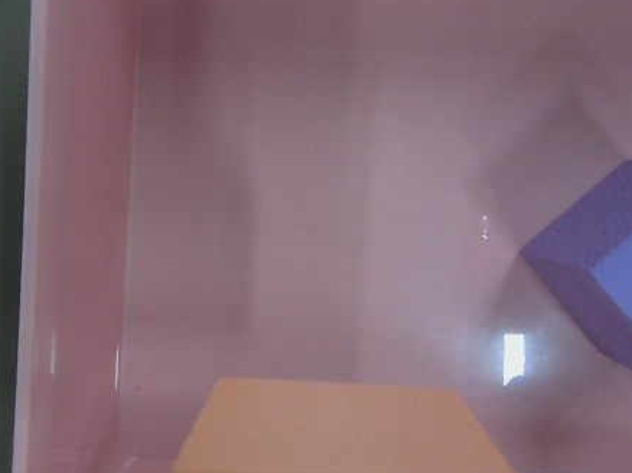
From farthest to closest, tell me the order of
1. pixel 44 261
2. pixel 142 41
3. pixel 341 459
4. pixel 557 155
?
pixel 557 155 → pixel 142 41 → pixel 44 261 → pixel 341 459

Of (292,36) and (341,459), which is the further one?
(292,36)

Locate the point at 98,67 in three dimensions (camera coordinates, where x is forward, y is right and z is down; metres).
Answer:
(0.218, -0.072, -0.056)

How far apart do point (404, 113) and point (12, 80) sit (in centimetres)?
16.4

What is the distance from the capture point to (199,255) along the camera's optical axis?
0.923 feet

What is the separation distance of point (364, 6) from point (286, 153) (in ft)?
0.225

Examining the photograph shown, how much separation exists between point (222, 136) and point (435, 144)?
8.9cm

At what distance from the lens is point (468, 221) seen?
29.0 centimetres

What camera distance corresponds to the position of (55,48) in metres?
0.178

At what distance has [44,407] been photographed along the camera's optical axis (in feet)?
0.628

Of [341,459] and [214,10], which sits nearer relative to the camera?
[341,459]

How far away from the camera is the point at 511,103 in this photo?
0.935 feet

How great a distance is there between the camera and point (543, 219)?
292 mm

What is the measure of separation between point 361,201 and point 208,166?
6.6cm

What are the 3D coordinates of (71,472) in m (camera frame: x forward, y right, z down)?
(0.223, -0.082, 0.079)

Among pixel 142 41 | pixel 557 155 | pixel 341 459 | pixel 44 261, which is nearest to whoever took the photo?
pixel 341 459

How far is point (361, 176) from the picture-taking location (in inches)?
11.15

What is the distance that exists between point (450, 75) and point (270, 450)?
0.692 ft

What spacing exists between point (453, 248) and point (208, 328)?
0.362 feet

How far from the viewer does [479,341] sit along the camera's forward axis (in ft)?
0.970

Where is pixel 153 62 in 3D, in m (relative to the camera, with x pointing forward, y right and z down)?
(0.270, -0.067, -0.071)

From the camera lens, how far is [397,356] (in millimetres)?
293
